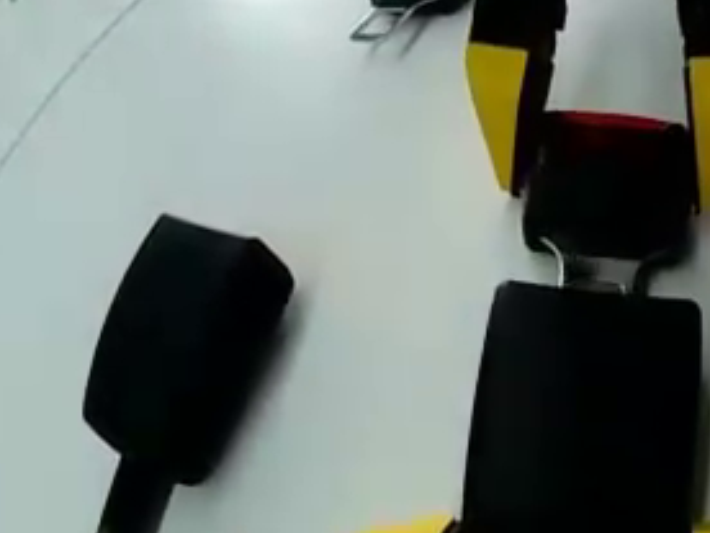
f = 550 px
Query: From where this photo was taken, how far away is the spot at pixel [250, 135] (centimeters)? Round it. Reply in plain English.
Result: 24 centimetres from the camera.
Query: Give me the depth of the spot at pixel [546, 217]. Measure in centimeters. Round it. Reply in plain English.
Result: The camera is 14 centimetres from the spot at pixel [546, 217].
Query: Tell me how far into the scene the spot at pixel [297, 457] sits, measured from the camera. Measure in centimeters. Round it. Reply in plain English.
Result: Roughly 15 centimetres.
Query: Between the spot at pixel [369, 433] and the spot at pixel [405, 186], which is nearer the lens? Reply in plain English.
Result: It looks like the spot at pixel [369, 433] is nearer.
Query: how far away is the spot at pixel [436, 222] from the camera in this shot
Measure in centimeters. Round it. Reply in plain English.
Result: Around 18 centimetres.
Query: How far does the spot at pixel [446, 263] lie from the point of view of this shot (centimeters)? Round it. Reply in plain English.
Result: About 17 centimetres.
Query: Find the real distance, not the image one, between the spot at pixel [297, 457] and the spot at pixel [436, 222]. Measure in centimeters. Round it. Reply in plain English.
Result: Straight line: 8 centimetres.
